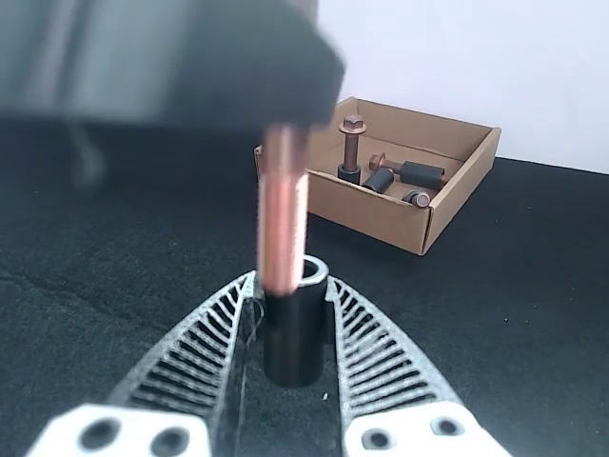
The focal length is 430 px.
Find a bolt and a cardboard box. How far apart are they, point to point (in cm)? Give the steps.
Bolt: at (352, 126), depth ≈ 30.4 cm
Cardboard box: at (458, 147), depth ≈ 40.5 cm
Difference in the image plane ≈ 10.8 cm
Depth difference = 40.5 - 30.4 = 10.1 cm
Straight-line distance = √(difference in the image plane² + depth difference²) = √(10.8² + 10.1²) = 14.8 cm
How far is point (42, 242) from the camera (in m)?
0.33
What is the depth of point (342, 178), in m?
0.33
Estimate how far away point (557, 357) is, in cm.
23.1
